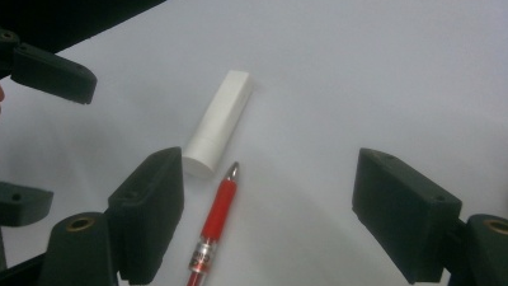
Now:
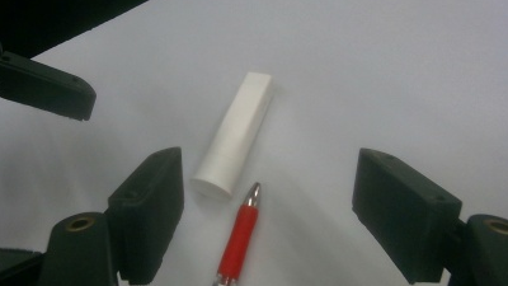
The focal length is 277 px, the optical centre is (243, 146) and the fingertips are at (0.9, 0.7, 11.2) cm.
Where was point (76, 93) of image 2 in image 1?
[80, 78]
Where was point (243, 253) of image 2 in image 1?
[223, 219]
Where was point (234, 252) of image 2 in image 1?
[215, 218]
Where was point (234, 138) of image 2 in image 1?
[217, 125]
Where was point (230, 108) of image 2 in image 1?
[213, 101]
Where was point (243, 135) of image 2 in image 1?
[224, 122]
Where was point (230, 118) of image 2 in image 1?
[213, 109]
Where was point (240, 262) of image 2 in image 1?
[221, 227]
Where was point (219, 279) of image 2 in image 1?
[201, 239]
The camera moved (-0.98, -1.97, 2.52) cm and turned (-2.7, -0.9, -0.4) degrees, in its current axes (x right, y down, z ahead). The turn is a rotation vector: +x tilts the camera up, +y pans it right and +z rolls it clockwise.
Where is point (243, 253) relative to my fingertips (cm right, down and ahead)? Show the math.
Same point in image 1: (223, 219)
Lens distortion: small
Corrected for the turn = (223, 219) rotated by (2.7, 0.9, 0.4) degrees = (227, 205)
Parallax in y = 205 - 253 = -48 px
Pixels from centre = 205 - 146 = 59 px
Depth = (focal length * move down - pixels from centre * move ahead) / parallax = (277 * (-1.97) - 59 * 2.52) / (-48) = (-545.69 - 148.68) / (-48) = -694.37 / (-48) = 14.5 cm
Right of the camera = (x - centre x) * depth / focal length = (243 - 243) * 14.5 / 277 = 0.0 cm
Down from the camera = (y - centre y) * depth / focal length = (253 - 146) * 14.5 / 277 = 5.6 cm
From the fingertips = (right, down, depth) - fingertips = (0.0, 5.6, 14.5) - (0.9, 0.7, 11.2) = (-0.9, 4.9, 3.3) cm
Between the fingers? no
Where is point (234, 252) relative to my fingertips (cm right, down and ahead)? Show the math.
Same point in image 1: (215, 218)
Lens distortion: small
Corrected for the turn = (215, 218) rotated by (2.7, 0.9, 0.4) degrees = (219, 204)
Parallax in y = 204 - 252 = -48 px
Pixels from centre = 204 - 146 = 58 px
Depth = (focal length * move down - pixels from centre * move ahead) / parallax = (277 * (-1.97) - 58 * 2.52) / (-48) = (-545.69 - 146.16) / (-48) = -691.85 / (-48) = 14.4 cm
Right of the camera = (x - centre x) * depth / focal length = (234 - 243) * 14.4 / 277 = -0.5 cm
Down from the camera = (y - centre y) * depth / focal length = (252 - 146) * 14.4 / 277 = 5.5 cm
From the fingertips = (right, down, depth) - fingertips = (-0.5, 5.5, 14.4) - (0.9, 0.7, 11.2) = (-1.4, 4.8, 3.2) cm
Between the fingers? no
